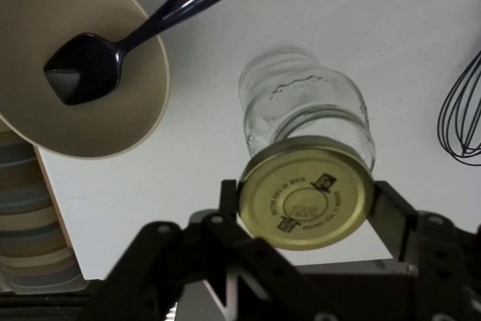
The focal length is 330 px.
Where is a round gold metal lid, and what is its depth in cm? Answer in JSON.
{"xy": [306, 186], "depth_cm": 14.9}
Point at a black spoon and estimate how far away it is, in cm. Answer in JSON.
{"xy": [82, 69], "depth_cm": 28.3}
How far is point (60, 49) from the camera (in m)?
0.283
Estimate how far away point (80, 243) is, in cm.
40.0
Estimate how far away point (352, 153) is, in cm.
14.4
